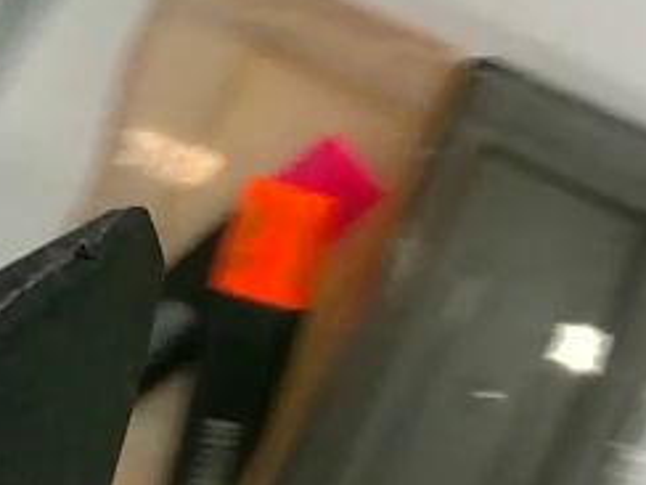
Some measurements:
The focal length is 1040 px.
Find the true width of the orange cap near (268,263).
2.8 cm
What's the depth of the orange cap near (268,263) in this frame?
29.5 cm
